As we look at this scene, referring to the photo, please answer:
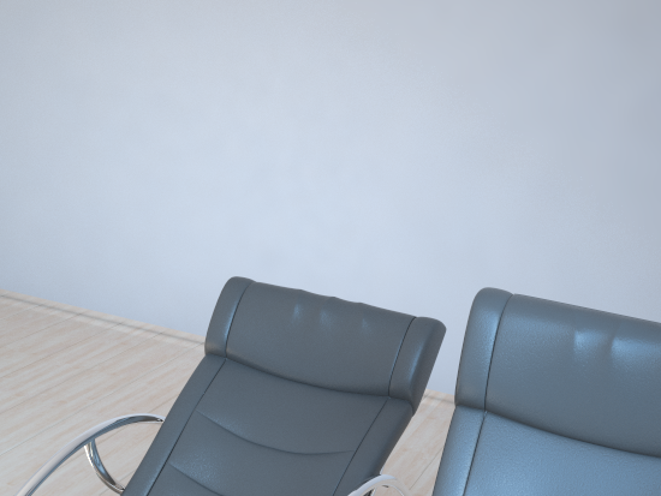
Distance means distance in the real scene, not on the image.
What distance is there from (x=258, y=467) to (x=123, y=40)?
302 cm

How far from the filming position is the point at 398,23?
495cm

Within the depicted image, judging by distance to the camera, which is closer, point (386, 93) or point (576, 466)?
point (576, 466)

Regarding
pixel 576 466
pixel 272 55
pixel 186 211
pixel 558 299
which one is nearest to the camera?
pixel 576 466

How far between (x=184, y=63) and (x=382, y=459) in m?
2.91

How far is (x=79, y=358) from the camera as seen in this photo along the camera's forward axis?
5.32 m

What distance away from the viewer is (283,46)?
5.20m

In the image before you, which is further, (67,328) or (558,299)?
(67,328)

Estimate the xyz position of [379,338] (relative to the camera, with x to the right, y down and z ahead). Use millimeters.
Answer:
(152, 282, 3321)

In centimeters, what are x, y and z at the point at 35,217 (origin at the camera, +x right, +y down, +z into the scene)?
(-158, -16, 594)

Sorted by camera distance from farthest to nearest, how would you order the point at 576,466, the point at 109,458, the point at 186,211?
1. the point at 186,211
2. the point at 109,458
3. the point at 576,466

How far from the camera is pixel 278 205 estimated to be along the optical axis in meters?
5.37

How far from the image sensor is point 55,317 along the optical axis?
231 inches

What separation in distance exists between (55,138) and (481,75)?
232cm

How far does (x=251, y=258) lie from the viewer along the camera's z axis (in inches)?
216

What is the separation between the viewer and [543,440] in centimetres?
252

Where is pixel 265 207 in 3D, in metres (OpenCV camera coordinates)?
(-0.32, -0.20, 5.40)

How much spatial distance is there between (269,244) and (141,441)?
135 cm

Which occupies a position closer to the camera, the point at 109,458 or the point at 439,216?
the point at 109,458

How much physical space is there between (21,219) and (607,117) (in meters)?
3.20

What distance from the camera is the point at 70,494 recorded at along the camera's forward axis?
3.99 metres

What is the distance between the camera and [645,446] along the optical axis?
7.98 ft

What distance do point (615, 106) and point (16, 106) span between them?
10.3 feet
